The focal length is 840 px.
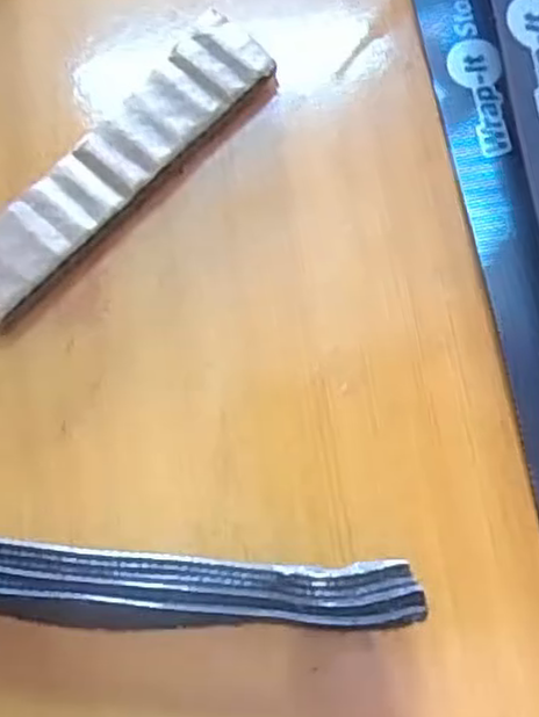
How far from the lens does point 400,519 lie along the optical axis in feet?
0.55

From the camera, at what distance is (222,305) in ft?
0.59

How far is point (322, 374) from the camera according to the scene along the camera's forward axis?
0.17 metres

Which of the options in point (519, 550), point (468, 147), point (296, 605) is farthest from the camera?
point (468, 147)

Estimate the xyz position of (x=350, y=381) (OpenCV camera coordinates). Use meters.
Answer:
(0.017, 0.005, 0.173)

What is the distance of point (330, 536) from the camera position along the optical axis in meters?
0.17

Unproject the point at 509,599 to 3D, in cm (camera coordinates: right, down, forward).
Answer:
(4.6, 4.6, 16.0)

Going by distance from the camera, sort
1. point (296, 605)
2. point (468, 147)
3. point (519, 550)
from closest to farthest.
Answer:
point (296, 605)
point (519, 550)
point (468, 147)

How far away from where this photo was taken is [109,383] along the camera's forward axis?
173 millimetres

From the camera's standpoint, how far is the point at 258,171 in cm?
18.6

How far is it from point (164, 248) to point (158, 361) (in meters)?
0.03

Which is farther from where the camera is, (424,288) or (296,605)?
(424,288)

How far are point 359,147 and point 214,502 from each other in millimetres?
85

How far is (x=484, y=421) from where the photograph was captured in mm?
169

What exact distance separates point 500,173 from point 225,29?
0.07 meters

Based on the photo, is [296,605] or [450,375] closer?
[296,605]

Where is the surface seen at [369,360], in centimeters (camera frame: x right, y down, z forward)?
(2.1, 0.0, 17.4)

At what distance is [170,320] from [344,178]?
0.166 feet

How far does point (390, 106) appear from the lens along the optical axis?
189 millimetres

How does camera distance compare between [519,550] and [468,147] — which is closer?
[519,550]

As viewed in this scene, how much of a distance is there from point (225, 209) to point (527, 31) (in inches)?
2.97

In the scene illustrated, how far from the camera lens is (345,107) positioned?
0.624ft
